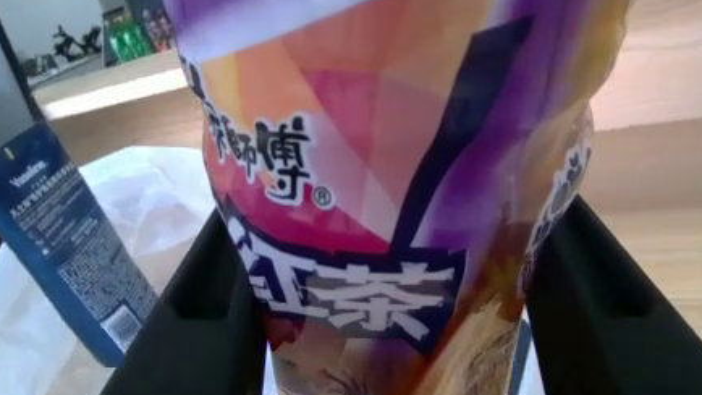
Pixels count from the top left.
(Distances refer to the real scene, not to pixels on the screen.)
The distance separating pixel (618,152) and pixel (604,50) is roughly 442 millimeters.
The distance separating pixel (194,47) and pixel (125,327) is roughly 369 millimeters.
The distance separating pixel (636,97) and pixel (620,225) is roughly 149 millimeters.
Relative to the camera, pixel (618,152) sits at a depth of 456 millimeters.
Pixel (194,47) is at a depth of 65 millimeters.
The distance from the camera to pixel (327,358) is 88 millimeters.
Pixel (604,50) is at a depth of 63 millimeters.
